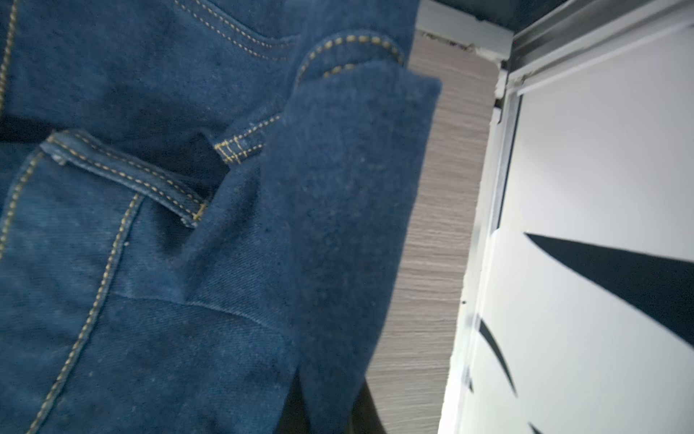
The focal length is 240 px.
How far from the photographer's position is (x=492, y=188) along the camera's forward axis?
0.246m

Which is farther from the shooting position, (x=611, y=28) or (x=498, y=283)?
(x=498, y=283)

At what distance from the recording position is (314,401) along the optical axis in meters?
0.064

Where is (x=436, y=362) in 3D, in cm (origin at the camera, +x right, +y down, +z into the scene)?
(8.6, 11.1, 20.0)

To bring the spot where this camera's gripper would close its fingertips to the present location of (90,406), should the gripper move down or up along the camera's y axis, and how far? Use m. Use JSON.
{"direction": "down", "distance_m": 0.022}

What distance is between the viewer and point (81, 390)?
0.323 feet

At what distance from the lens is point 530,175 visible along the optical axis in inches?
8.93

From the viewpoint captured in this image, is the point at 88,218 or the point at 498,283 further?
the point at 498,283

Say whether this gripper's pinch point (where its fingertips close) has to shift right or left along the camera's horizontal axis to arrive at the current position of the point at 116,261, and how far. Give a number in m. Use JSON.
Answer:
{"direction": "left", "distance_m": 0.087}

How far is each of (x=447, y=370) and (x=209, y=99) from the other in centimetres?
24.9

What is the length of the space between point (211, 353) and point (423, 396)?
178 millimetres

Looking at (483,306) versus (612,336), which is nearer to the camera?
(612,336)

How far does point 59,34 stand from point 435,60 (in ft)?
0.671

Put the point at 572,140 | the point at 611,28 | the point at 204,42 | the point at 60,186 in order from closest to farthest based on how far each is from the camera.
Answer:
1. the point at 60,186
2. the point at 204,42
3. the point at 611,28
4. the point at 572,140

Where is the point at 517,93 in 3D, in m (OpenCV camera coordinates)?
(0.175, -0.111, 0.229)

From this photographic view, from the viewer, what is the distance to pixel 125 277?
0.102 metres

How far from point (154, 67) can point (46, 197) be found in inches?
2.53

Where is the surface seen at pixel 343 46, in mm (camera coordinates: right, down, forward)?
(3, -44, 67)

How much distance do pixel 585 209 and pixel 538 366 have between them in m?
0.128

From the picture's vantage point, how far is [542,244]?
212mm

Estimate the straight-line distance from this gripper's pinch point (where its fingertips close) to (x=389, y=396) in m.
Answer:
0.133

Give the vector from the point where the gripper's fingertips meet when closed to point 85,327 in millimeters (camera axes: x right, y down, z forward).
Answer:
(-99, -10, 4)

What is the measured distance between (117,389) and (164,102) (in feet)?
0.384

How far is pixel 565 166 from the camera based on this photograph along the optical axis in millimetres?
203

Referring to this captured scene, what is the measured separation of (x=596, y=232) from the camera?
0.181 metres

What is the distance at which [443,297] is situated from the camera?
0.197 metres

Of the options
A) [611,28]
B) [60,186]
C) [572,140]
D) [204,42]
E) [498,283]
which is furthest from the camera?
[498,283]
